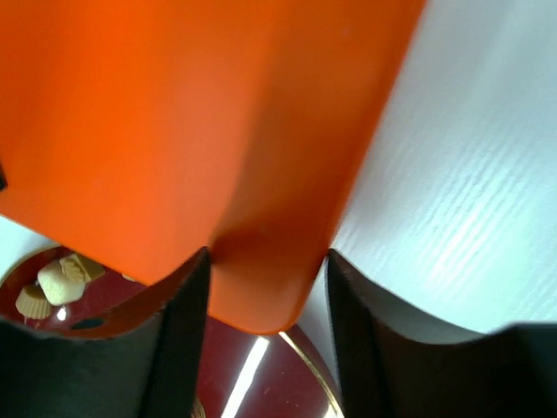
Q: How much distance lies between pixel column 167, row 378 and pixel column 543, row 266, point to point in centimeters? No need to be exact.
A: Roughly 17cm
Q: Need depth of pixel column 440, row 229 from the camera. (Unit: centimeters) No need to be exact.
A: Roughly 18cm
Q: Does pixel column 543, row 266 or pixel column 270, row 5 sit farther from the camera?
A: Pixel column 543, row 266
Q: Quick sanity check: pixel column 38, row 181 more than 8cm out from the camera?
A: Yes
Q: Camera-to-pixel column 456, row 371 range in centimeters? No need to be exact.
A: Roughly 5cm
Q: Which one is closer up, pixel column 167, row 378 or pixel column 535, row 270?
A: Pixel column 167, row 378
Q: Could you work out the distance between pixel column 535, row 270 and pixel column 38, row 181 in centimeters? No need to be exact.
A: Roughly 24cm
